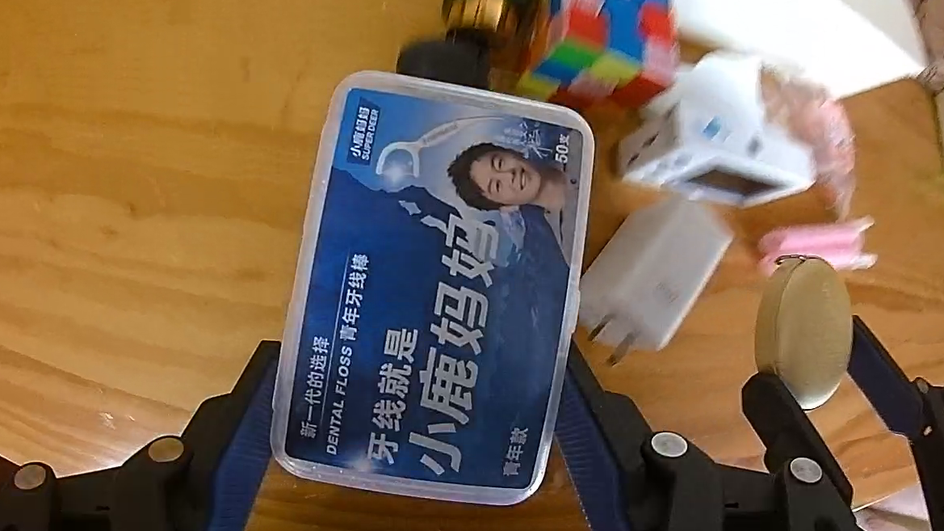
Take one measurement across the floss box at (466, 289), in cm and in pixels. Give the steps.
Actual size ≈ 5.7 cm
Endpoints: (299, 258), (576, 310)
Apparent size = √((576 − 299)² + (310 − 258)²) = 282 px
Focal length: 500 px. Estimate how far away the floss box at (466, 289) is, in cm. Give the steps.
Distance = focal length × actual size / apparent size = 500 × 5.7 / 282 = 10.1 cm
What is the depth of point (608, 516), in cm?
7.0
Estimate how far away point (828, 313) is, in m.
0.117
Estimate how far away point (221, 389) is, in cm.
19.0
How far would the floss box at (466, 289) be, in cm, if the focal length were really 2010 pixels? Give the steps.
Distance = focal length × actual size / apparent size = 2010 × 5.7 / 282 = 40.6 cm
